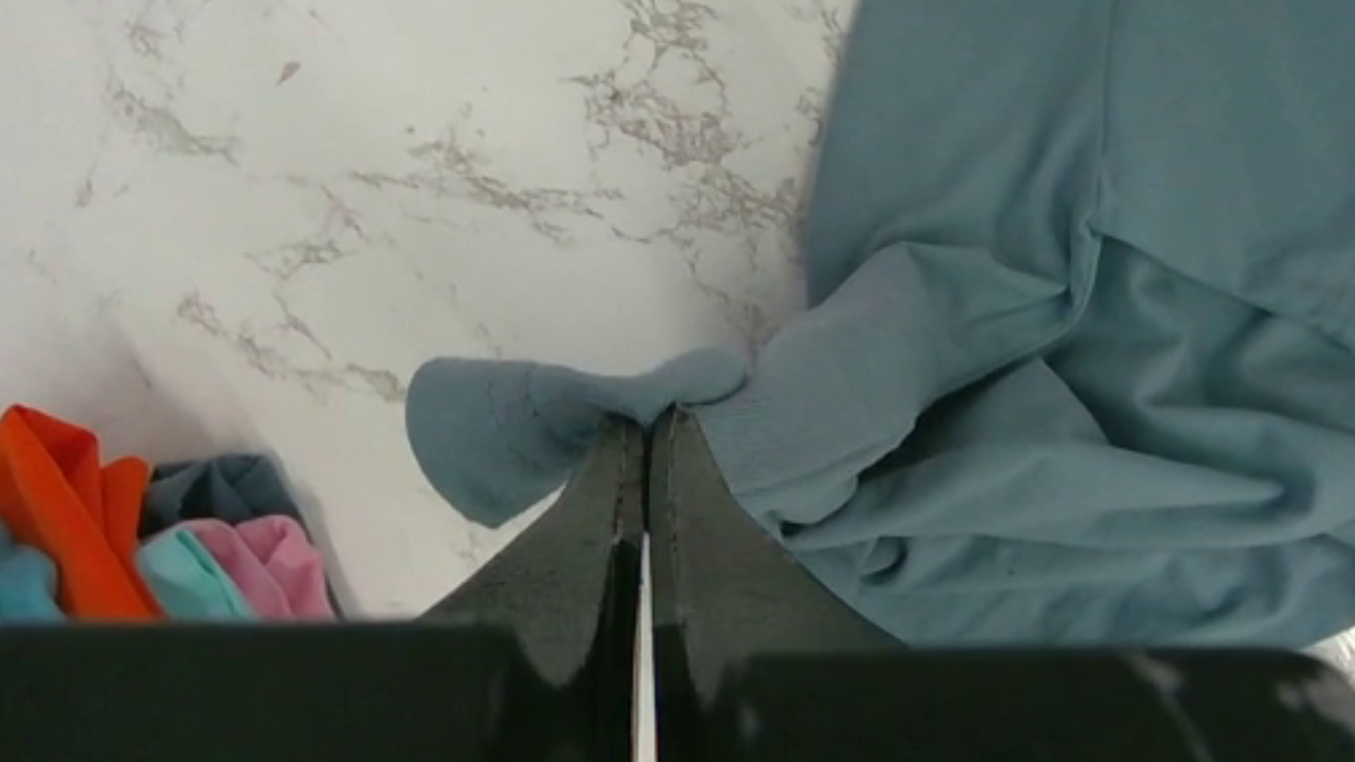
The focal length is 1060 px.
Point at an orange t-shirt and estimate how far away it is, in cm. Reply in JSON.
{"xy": [38, 476], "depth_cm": 38.5}
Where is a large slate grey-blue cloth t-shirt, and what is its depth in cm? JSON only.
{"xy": [1141, 363], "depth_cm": 37.5}
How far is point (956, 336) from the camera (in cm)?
37.9
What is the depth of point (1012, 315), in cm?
38.6
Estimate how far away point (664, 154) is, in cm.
43.0
